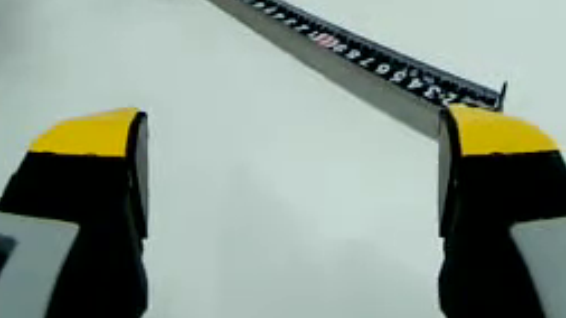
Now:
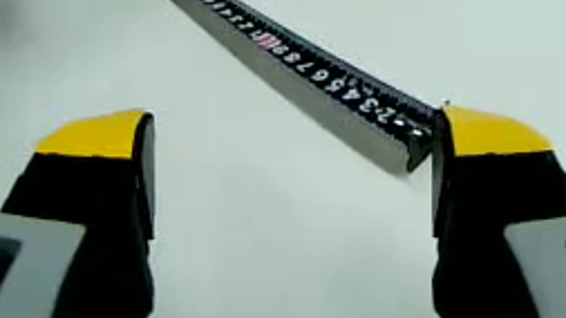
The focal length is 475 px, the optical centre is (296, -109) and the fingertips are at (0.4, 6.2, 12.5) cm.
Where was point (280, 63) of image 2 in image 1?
[342, 60]
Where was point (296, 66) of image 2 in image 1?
[358, 61]
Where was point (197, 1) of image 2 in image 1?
[247, 6]
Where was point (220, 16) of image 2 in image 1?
[273, 20]
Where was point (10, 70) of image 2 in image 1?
[56, 79]
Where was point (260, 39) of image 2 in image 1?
[318, 39]
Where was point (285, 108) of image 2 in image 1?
[337, 104]
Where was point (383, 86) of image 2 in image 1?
[444, 74]
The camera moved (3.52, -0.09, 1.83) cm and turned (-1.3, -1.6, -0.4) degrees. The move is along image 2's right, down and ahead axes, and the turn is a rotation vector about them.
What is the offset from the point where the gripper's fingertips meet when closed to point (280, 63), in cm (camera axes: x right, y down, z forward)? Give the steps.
Match in image 1: (342, 60)
Lens distortion: small
With the camera's turn undone = (342, 60) rotated by (1.3, 1.6, 0.4) degrees = (354, 49)
Parallax in x = 354 − 280 = 74 px
Pixels from centre = 354 − 296 = 58 px
Depth = (focal length × move right − pixels from centre × move ahead) / parallax = (475 × 3.52 − 58 × 1.83) / 74 = (1672 − 106.14) / 74 = 1565.86 / 74 = 21.2 cm
Right of the camera ≈ -0.7 cm
Down from the camera ≈ 8.0 cm
Offset = (right, down, depth) − fingertips = (-0.7, 8.0, 21.2) − (0.4, 6.2, 12.5) = (-1.1, 1.8, 8.7) cm
Is that point where the fingertips would close? no
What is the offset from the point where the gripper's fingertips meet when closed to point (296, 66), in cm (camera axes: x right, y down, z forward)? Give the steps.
Match in image 1: (358, 61)
Lens distortion: small
With the camera's turn undone = (358, 61) rotated by (1.3, 1.6, 0.4) degrees = (370, 50)
Parallax in x = 370 − 296 = 74 px
Pixels from centre = 370 − 296 = 74 px
Depth = (focal length × move right − pixels from centre × move ahead) / parallax = (475 × 3.52 − 74 × 1.83) / 74 = (1672 − 135.42) / 74 = 1536.58 / 74 = 20.8 cm
Right of the camera ≈ 0.0 cm
Down from the camera ≈ 8.0 cm
Offset = (right, down, depth) − fingertips = (0.0, 8.0, 20.8) − (0.4, 6.2, 12.5) = (-0.4, 1.8, 8.3) cm
Is that point where the fingertips would close? no
